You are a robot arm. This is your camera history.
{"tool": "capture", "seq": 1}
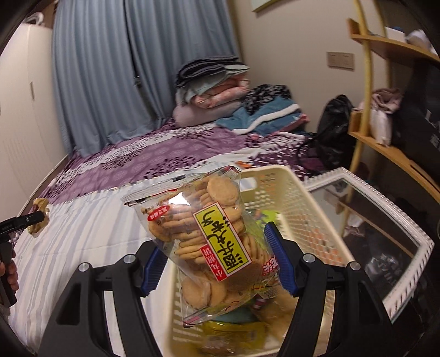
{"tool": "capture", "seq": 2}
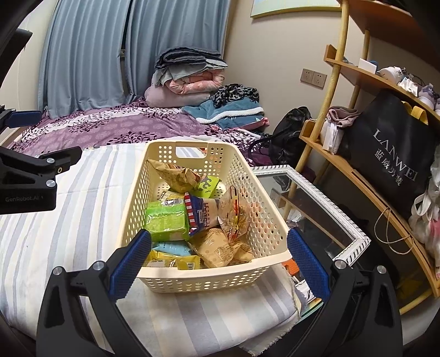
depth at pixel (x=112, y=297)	0.050 m
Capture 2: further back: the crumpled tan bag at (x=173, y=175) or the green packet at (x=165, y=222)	the crumpled tan bag
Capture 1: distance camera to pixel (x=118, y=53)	0.940 m
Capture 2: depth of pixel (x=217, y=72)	1.150 m
